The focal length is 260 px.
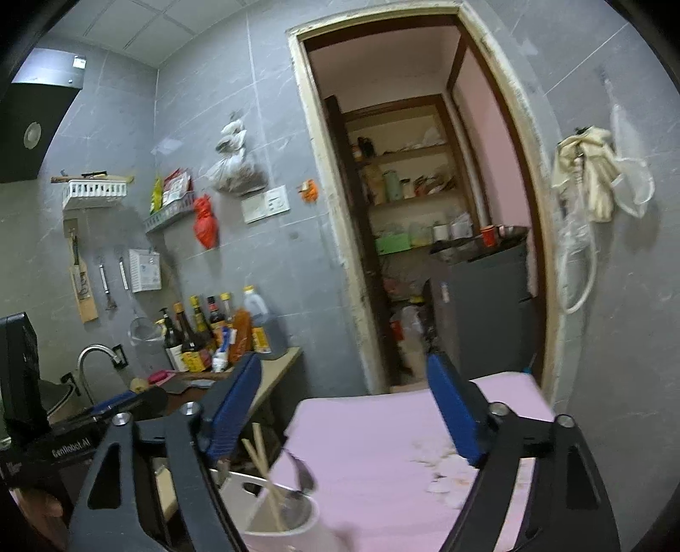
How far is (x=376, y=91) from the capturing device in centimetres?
168.9

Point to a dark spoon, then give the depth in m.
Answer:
(302, 471), 0.194 m

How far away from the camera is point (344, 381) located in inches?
35.68

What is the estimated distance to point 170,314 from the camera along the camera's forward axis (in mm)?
827

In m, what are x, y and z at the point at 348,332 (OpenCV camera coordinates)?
(0.021, 0.153, 0.864)

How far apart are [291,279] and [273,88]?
70.4cm

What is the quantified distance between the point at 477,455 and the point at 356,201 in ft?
5.29

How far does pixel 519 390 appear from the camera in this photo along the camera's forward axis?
1.252ft

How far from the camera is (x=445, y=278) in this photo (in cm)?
115.9

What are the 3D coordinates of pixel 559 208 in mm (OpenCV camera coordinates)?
(711, -255, 604)

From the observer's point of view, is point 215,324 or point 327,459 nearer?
point 327,459

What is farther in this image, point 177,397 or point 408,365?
point 408,365

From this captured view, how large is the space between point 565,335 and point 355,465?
0.87 m

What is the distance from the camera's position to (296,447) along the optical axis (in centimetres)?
40.8

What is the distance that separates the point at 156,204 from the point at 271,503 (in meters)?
1.04

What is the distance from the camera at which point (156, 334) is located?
2.672 ft

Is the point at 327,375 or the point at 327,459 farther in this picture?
the point at 327,375

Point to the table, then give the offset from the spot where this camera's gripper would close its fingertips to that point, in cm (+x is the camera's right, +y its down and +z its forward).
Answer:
[383, 442], offset (6.9, 23.0, 25.7)

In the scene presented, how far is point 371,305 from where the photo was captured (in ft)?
2.97

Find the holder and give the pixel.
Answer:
(281, 514)
